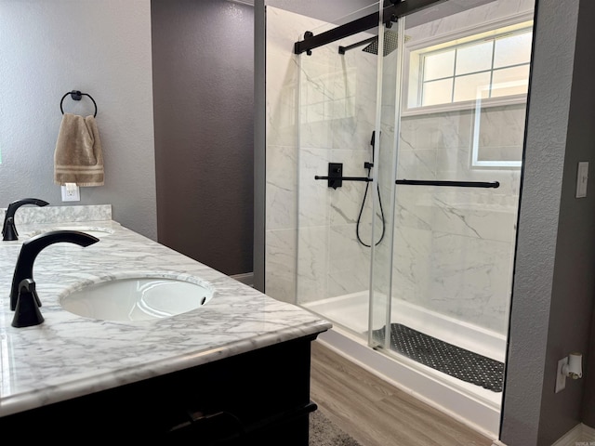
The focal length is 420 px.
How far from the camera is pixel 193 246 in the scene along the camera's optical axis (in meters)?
3.56

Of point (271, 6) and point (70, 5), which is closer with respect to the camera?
point (70, 5)

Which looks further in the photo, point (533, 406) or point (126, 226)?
point (126, 226)

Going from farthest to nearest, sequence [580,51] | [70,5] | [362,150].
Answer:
[362,150] → [70,5] → [580,51]

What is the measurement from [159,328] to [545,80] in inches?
54.9

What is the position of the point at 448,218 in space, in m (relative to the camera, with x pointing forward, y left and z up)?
(2.84, -1.02, 0.03)

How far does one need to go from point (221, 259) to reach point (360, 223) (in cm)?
132

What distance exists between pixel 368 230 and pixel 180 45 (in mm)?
2028

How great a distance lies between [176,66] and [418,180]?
6.69ft

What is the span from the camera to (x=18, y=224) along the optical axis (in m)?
1.88

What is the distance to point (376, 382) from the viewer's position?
2215 mm

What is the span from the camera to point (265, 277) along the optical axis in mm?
2980

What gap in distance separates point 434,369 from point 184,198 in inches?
90.1

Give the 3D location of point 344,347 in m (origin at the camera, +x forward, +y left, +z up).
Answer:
(2.54, -0.28, -0.75)

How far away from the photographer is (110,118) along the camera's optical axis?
2096mm

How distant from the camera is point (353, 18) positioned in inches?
104

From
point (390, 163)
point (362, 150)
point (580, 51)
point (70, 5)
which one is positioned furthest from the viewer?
point (362, 150)

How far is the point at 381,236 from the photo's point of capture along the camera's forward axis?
2.51 m

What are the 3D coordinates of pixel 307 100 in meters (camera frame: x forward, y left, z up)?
(2.97, -0.07, 0.86)

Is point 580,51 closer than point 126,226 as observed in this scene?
Yes

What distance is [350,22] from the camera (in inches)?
103

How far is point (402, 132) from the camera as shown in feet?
9.82

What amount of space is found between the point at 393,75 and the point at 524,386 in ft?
5.68
